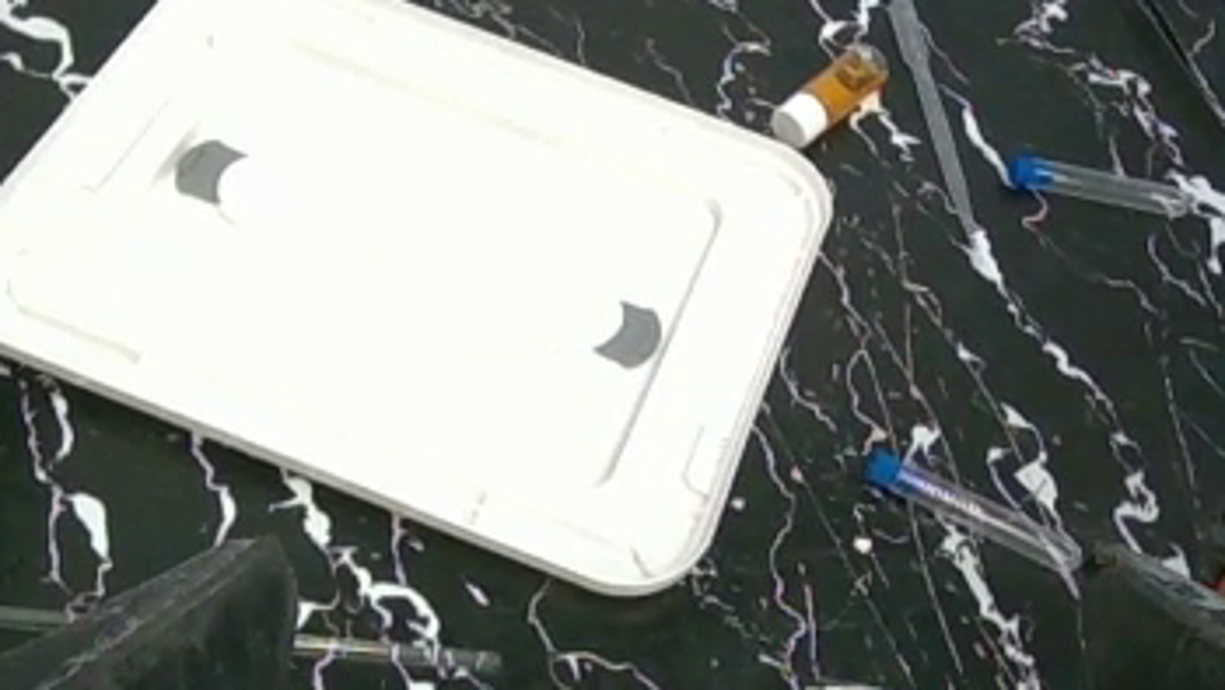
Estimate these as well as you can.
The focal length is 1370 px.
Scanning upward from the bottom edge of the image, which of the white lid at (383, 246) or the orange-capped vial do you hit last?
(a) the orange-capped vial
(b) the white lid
a
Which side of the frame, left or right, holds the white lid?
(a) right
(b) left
b
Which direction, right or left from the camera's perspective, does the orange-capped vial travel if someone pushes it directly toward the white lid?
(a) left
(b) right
a
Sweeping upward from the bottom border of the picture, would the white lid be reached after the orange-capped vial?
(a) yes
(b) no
b
